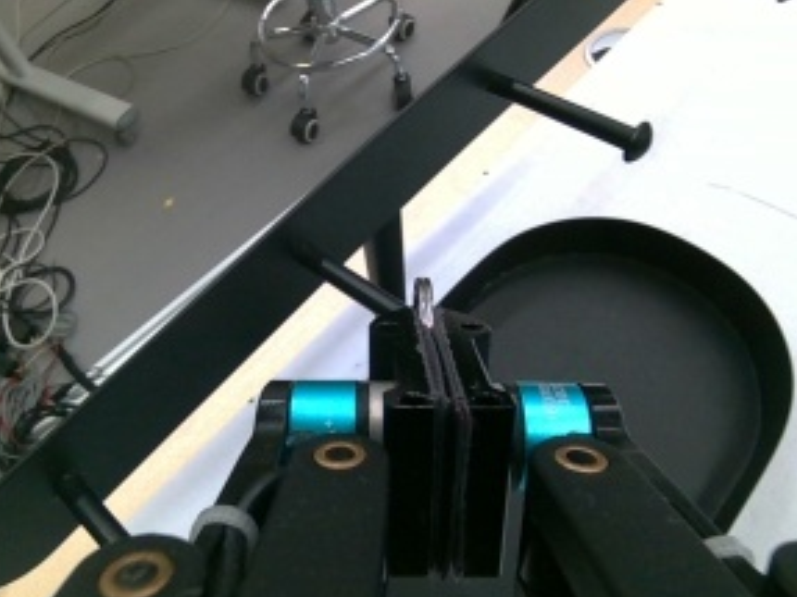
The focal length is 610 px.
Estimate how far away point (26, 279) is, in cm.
125.5
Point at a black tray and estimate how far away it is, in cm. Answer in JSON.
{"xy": [615, 309], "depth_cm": 31.8}
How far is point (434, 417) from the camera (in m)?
0.082
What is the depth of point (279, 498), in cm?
6.5
